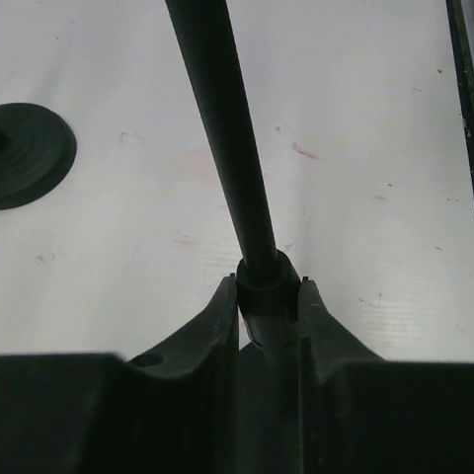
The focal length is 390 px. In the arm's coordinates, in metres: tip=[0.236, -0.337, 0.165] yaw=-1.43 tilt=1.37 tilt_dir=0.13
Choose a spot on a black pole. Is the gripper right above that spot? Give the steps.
Black pole: pixel (202, 27)
Spot straight below the gripper: (273, 290)
Error right in the picture ≈ -0.011 m
Error up in the picture ≈ 0.017 m
Picture right, in the arm's axes = (cos(yaw), sin(yaw)) = (cos(-1.43), sin(-1.43)) = (0.140, -0.990)
Picture up, in the arm's axes = (-sin(yaw), cos(yaw)) = (0.990, 0.140)
Move = error right × picture right + error up × picture up = -0.011 × (0.140, -0.990) + 0.017 × (0.990, 0.140) = (0.015, 0.013) m
Target = tip + move = (0.236, -0.337) + (0.015, 0.013) = (0.251, -0.324) m
Distance to move = √(0.015² + 0.013²) = 0.01985 m
Lined up (within 0.02 m)? 0.01985 < 0.02, so yes
